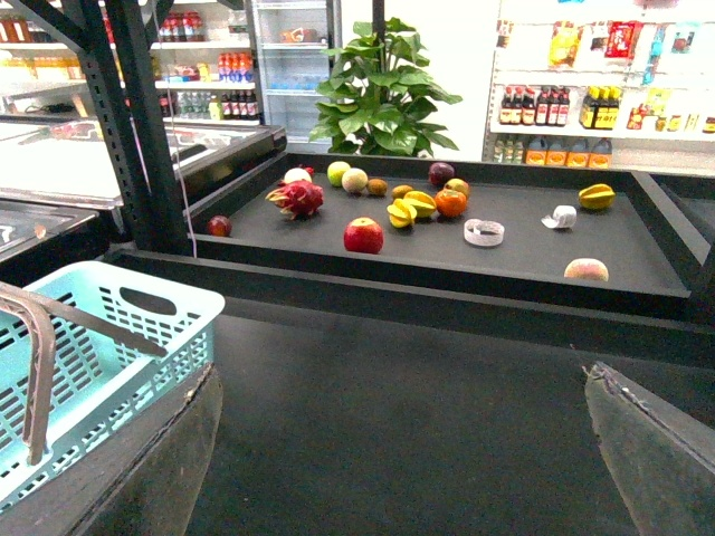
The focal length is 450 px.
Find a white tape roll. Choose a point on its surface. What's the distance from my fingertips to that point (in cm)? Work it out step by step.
Where the fingertips would meet: pixel (393, 373), depth ≈ 10.0 cm
White tape roll: pixel (484, 232), depth ≈ 111.0 cm
Ahead = object depth − fingertip depth = 111.0 − 10.0 = 101.0 cm
Right of the fingertips ≈ 30.6 cm
Down from the fingertips ≈ -12.4 cm
Distance = √(ahead² + right² + down²) = √(101.0² + 30.6² + (-12.4)²) = 106.3 cm
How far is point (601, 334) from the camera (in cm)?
71.6
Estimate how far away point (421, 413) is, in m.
0.630
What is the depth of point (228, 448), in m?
0.588
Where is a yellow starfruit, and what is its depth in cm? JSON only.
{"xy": [407, 210], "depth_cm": 116.9}
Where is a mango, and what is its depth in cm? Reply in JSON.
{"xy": [596, 195], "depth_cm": 122.5}
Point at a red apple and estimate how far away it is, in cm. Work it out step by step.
Position in the image: (364, 235)
Opposite edges: (343, 235), (383, 235)
Apparent size = 383 − 343 = 40 px
Physical size ≈ 9.3 cm
Depth = focal length × physical size ÷ apparent size = 450 × 9.3 ÷ 40 = 104.6 cm
